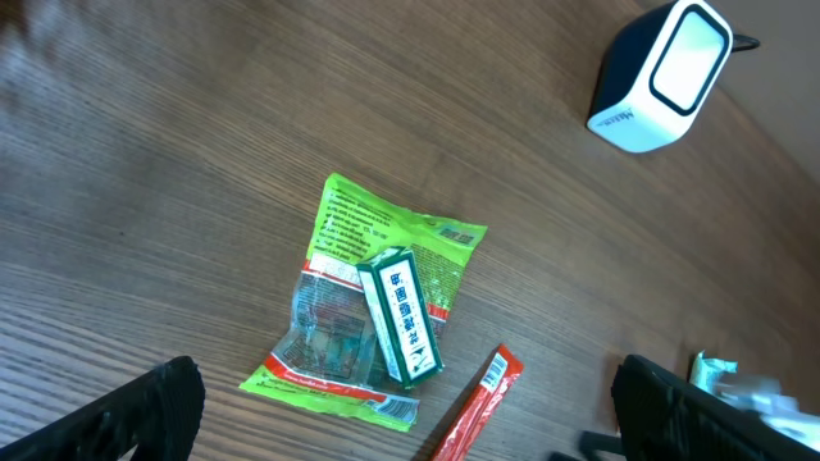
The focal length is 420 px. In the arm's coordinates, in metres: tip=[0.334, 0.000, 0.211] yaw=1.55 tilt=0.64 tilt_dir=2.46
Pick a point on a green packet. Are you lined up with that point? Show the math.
Green packet: pixel (323, 373)
Spot straight below the gripper: (278, 286)
Gap right in the picture ≈ 0.027 m
Gap up in the picture ≈ -0.056 m
Picture right, in the arm's axes = (cos(yaw), sin(yaw)) = (cos(1.55), sin(1.55)) = (0.021, 1.000)
Picture up, in the arm's axes = (-sin(yaw), cos(yaw)) = (-1.000, 0.021)
Move = gap right * picture right + gap up * picture up = 0.027 * (0.021, 1.000) + (-0.056) * (-1.000, 0.021) = (0.057, 0.026) m
Target = tip + move = (0.334, 0.000) + (0.057, 0.026) = (0.391, 0.026) m
Distance to move = sqrt(0.057^2 + 0.026^2) = 0.063 m
Lined up (within 0.02 m)? 0.063 >= 0.02, so no
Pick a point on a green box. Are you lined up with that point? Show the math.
Green box: pixel (388, 274)
Spot straight below the gripper: (278, 286)
Gap right in the picture ≈ 0.067 m
Gap up in the picture ≈ 0.010 m
Picture right, in the arm's axes = (cos(yaw), sin(yaw)) = (cos(1.55), sin(1.55)) = (0.021, 1.000)
Picture up, in the arm's axes = (-sin(yaw), cos(yaw)) = (-1.000, 0.021)
Move = gap right * picture right + gap up * picture up = 0.067 * (0.021, 1.000) + 0.010 * (-1.000, 0.021) = (-0.009, 0.067) m
Target = tip + move = (0.334, 0.000) + (-0.009, 0.067) = (0.325, 0.067) m
Distance to move = sqrt((-0.009)^2 + 0.067^2) = 0.068 m
Lined up (within 0.02 m)? 0.068 >= 0.02, so no
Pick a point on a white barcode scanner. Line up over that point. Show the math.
White barcode scanner: pixel (664, 59)
Spot straight below the gripper: (278, 286)
Gap right in the picture ≈ 0.321 m
Gap up in the picture ≈ 0.202 m
Picture right, in the arm's axes = (cos(yaw), sin(yaw)) = (cos(1.55), sin(1.55)) = (0.021, 1.000)
Picture up, in the arm's axes = (-sin(yaw), cos(yaw)) = (-1.000, 0.021)
Move = gap right * picture right + gap up * picture up = 0.321 * (0.021, 1.000) + 0.202 * (-1.000, 0.021) = (-0.195, 0.325) m
Target = tip + move = (0.334, 0.000) + (-0.195, 0.325) = (0.139, 0.325) m
Distance to move = sqrt((-0.195)^2 + 0.325^2) = 0.379 m
Already lined up (within 0.02 m)? 0.379 >= 0.02, so no
